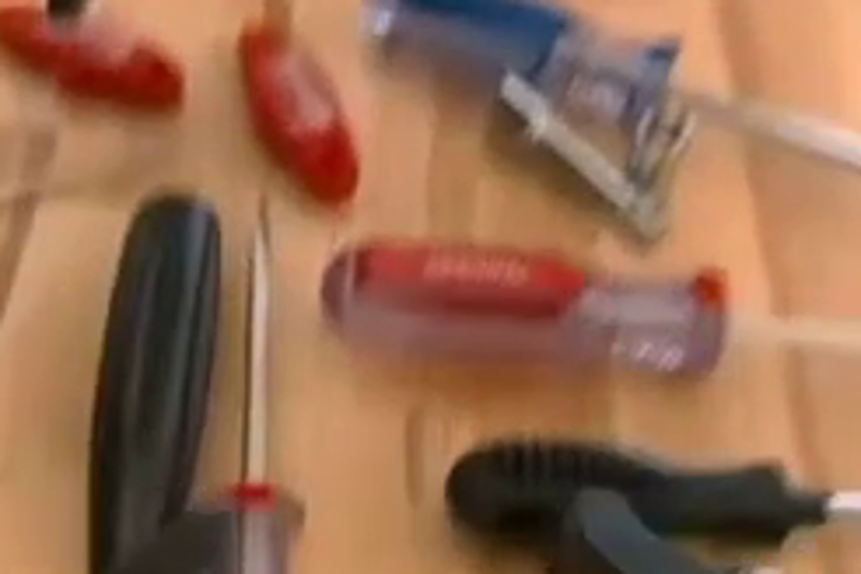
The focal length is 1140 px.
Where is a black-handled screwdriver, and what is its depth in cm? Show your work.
Position in the image: (155, 365)
Edges: (100, 380), (207, 397)
Span in pixels = √((207 - 100)² + (397 - 380)²) = 108 px
True span ≈ 2.7 cm
Depth = focal length · true span / span in pixels = 1140 · 2.7 / 108 = 28.5 cm
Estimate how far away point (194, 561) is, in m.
0.09
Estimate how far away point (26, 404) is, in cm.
30.7
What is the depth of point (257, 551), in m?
0.26
